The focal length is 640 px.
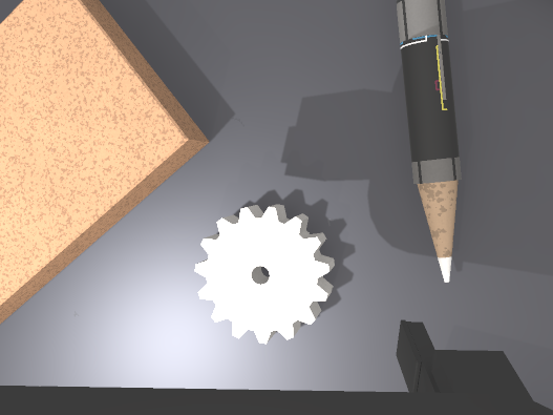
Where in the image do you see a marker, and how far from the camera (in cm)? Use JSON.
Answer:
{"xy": [429, 100], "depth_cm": 21.5}

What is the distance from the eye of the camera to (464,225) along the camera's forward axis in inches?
9.07

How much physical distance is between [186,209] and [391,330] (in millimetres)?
91

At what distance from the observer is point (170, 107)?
0.233 meters

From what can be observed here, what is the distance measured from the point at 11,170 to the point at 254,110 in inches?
3.76

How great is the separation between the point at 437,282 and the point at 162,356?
0.113 metres

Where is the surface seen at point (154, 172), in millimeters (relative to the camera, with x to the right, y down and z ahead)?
(-45, -13, 231)

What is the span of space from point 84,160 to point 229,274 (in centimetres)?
6.8

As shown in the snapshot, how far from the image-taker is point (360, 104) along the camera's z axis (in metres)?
0.235

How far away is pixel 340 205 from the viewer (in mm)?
239

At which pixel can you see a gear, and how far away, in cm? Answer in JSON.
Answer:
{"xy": [248, 282], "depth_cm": 23.2}

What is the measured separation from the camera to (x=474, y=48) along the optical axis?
22.6cm

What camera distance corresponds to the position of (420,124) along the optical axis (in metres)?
0.217

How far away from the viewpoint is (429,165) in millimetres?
216

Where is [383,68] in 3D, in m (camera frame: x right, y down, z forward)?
(0.039, -0.050, 0.233)

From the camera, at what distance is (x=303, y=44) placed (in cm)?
23.8
